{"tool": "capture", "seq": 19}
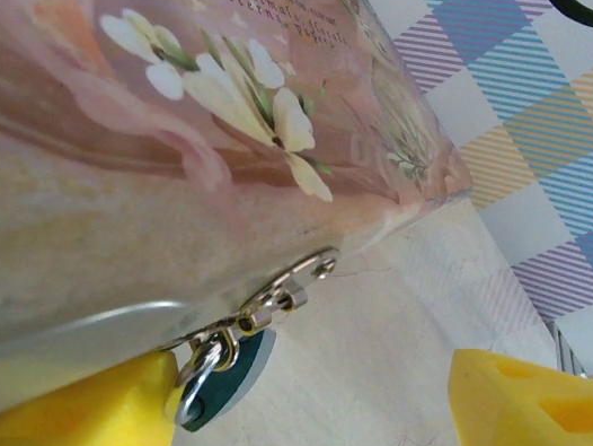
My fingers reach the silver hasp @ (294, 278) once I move 0.4 centimeters left, 2.3 centimeters up and 0.2 centimeters forward.
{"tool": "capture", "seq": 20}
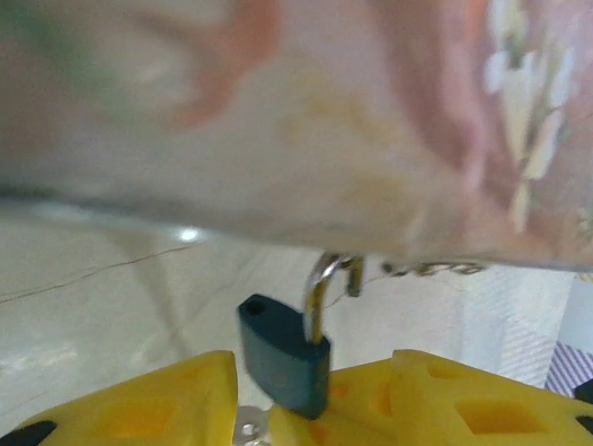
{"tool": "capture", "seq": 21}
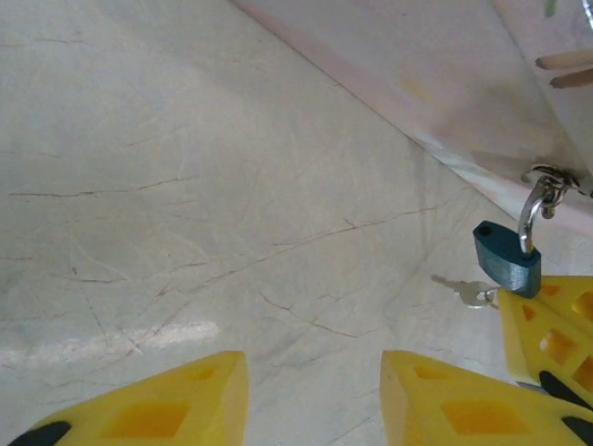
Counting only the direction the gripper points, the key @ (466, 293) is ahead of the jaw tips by 12.9 centimeters.
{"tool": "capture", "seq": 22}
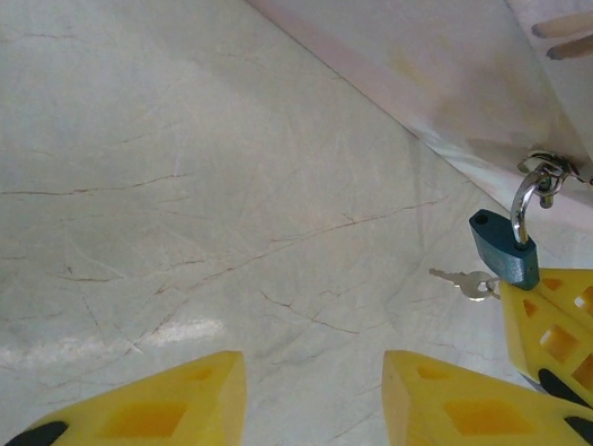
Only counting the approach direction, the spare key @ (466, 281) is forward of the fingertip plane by 12.1 centimeters.
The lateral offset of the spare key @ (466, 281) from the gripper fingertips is 8.1 centimeters right.
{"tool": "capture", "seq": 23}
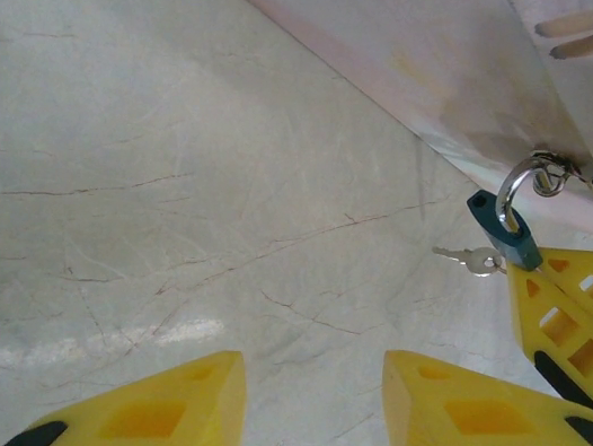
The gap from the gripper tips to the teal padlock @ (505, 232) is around 8.6 centimeters.
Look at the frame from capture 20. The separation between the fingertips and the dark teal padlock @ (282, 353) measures 0.8 centimeters.
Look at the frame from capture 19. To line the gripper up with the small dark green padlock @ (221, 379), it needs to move 1.9 centimeters left.
